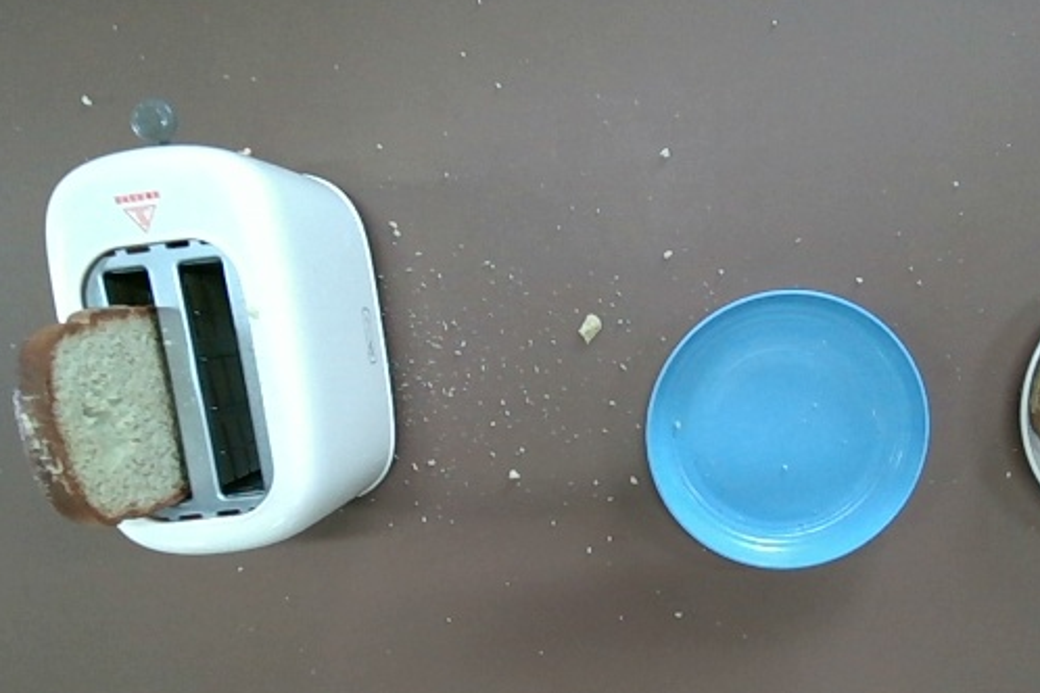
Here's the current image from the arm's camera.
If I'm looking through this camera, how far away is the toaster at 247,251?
Around 42.0 cm.
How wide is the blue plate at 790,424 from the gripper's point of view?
Around 19.4 cm.
